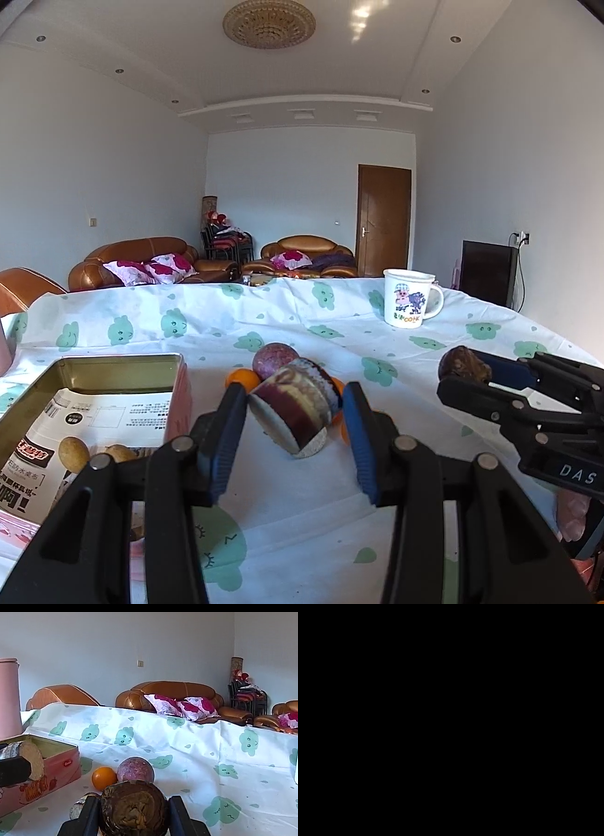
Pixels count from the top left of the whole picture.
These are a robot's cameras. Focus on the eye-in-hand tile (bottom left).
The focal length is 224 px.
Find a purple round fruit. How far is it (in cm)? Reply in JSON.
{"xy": [135, 771], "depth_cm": 28.3}
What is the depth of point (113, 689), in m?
2.94
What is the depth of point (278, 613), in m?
3.22
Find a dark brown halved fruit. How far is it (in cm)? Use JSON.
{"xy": [133, 814], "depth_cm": 10.2}
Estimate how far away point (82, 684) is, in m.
2.68
